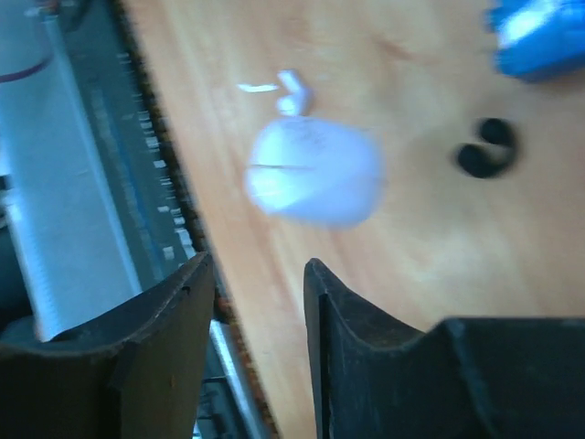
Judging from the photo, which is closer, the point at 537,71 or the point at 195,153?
the point at 537,71

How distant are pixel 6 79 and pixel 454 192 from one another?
0.745 meters

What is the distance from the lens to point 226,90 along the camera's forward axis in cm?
29.3

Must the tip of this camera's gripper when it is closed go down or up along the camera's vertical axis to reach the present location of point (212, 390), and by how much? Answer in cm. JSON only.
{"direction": "down", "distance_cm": 13.9}

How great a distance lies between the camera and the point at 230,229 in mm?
314

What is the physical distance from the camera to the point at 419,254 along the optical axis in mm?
215

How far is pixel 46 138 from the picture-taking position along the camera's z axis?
1.825 feet

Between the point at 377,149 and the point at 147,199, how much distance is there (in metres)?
0.261

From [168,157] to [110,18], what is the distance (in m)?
0.161

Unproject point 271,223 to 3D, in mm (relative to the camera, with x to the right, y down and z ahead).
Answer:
(-16, 3, 284)

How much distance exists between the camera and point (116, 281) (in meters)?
0.470

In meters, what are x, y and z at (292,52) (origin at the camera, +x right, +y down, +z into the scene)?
(0.000, -0.105, 0.247)

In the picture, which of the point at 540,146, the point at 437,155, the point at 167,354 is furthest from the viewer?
the point at 437,155

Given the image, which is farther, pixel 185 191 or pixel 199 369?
pixel 185 191

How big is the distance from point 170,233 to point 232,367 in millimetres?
138

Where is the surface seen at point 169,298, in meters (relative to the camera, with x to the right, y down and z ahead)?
(-0.032, 0.020, 0.100)

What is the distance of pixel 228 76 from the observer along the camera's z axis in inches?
11.36

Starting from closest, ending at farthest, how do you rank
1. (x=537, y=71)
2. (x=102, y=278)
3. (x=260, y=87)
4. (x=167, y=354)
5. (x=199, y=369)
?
1. (x=167, y=354)
2. (x=199, y=369)
3. (x=537, y=71)
4. (x=260, y=87)
5. (x=102, y=278)

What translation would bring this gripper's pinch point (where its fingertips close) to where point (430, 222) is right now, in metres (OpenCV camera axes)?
(0.085, -0.016, 0.058)

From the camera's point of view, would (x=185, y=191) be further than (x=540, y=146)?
Yes

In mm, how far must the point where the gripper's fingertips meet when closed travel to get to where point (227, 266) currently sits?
182

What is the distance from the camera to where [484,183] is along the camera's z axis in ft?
0.615

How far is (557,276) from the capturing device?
0.175 m

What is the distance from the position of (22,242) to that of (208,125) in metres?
0.632

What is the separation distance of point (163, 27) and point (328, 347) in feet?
1.118

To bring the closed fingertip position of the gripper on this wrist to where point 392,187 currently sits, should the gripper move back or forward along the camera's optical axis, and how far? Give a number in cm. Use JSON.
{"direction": "forward", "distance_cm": 7.0}

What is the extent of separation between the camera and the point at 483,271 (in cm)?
19.4
